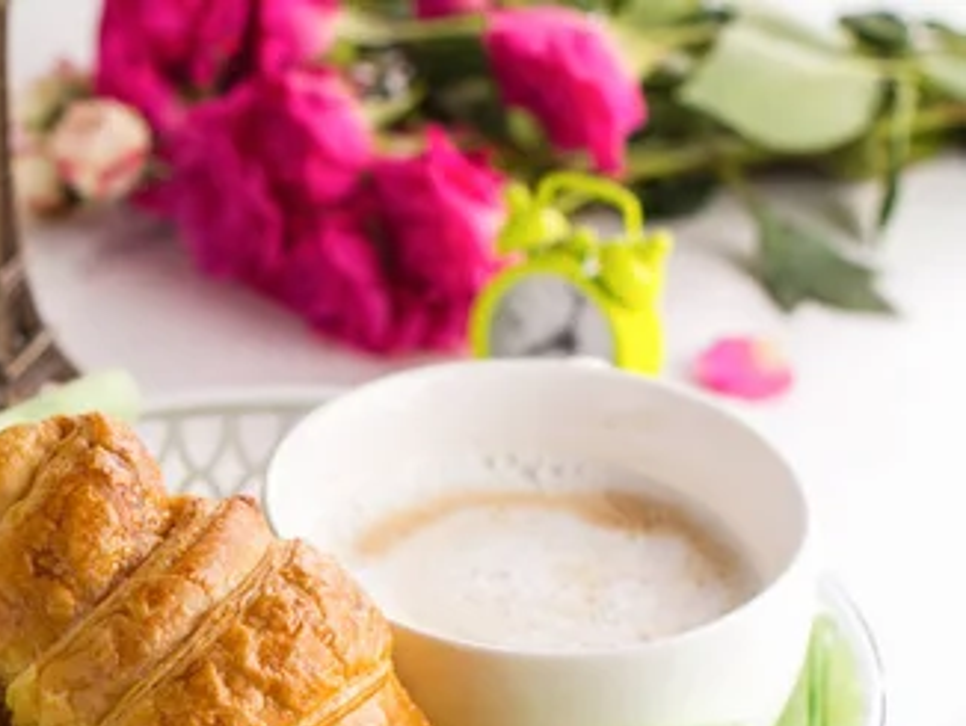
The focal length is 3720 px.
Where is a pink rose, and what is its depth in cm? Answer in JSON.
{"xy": [437, 238], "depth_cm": 92.6}
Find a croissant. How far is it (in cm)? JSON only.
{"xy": [197, 677], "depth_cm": 65.1}
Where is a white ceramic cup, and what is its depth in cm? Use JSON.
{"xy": [567, 431], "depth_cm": 79.5}
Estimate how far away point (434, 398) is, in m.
0.792
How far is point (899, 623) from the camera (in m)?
0.835
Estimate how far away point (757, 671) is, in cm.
71.3
